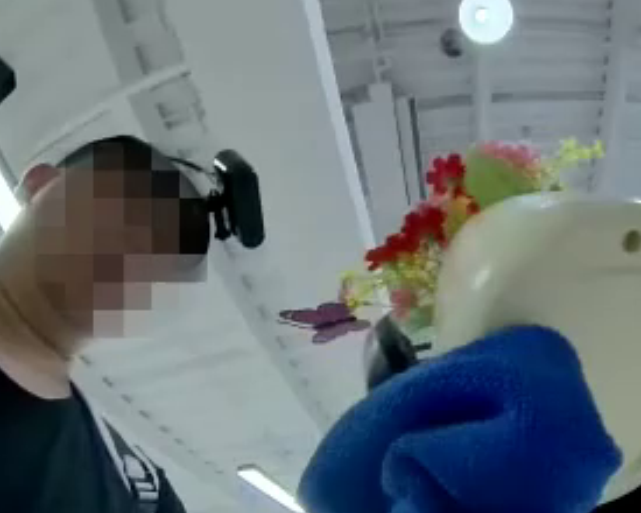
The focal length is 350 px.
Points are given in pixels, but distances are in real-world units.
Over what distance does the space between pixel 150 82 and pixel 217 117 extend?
38.2 centimetres

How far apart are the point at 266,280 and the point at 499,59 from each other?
4.137 m

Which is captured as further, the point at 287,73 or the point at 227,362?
the point at 227,362

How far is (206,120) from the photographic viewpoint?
172.6 cm

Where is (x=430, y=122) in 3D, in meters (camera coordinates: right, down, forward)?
(1.353, -1.828, 4.586)

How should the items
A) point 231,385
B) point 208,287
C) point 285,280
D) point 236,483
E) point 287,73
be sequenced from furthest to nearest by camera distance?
point 236,483 → point 231,385 → point 208,287 → point 285,280 → point 287,73

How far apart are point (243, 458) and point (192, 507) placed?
158.3 cm

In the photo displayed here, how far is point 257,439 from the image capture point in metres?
3.211

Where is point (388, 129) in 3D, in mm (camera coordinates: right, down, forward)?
(791, -1633, 4514)

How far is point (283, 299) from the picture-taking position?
2304mm

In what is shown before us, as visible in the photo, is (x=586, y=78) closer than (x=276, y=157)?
No

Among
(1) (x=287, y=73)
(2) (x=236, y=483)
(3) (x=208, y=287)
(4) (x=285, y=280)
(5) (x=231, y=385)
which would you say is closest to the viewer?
(1) (x=287, y=73)

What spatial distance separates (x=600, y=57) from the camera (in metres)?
3.779

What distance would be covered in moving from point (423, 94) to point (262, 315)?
360.2 cm

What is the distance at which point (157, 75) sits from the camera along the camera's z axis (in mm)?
1394

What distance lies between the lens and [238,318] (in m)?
2.280

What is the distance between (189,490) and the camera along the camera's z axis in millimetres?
3708

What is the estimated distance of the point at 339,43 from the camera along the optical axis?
4.205 meters

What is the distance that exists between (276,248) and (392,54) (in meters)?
3.688

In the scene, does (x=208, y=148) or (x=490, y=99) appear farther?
(x=490, y=99)

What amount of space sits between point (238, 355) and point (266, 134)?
1.665 m

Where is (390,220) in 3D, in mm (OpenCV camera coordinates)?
(996, -548, 5207)

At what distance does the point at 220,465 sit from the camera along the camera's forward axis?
11.697 ft
